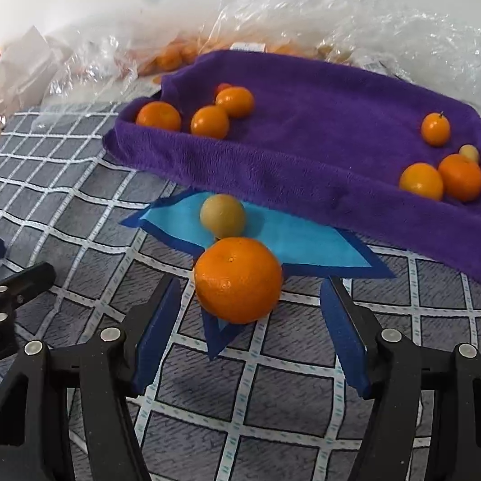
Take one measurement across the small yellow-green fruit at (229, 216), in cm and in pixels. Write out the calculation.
Actual size ~ 2.7 cm
Edges: (199, 216), (246, 216)
Size in pixels = 246 - 199 = 47 px
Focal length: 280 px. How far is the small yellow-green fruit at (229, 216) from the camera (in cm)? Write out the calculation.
Distance = focal length * actual size / size in pixels = 280 * 2.7 / 47 = 16.1 cm
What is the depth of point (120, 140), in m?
0.207
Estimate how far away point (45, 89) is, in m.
0.425
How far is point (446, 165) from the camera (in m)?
0.174
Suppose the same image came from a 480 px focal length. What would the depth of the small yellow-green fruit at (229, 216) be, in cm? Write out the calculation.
Distance = focal length * actual size / size in pixels = 480 * 2.7 / 47 = 27.6 cm
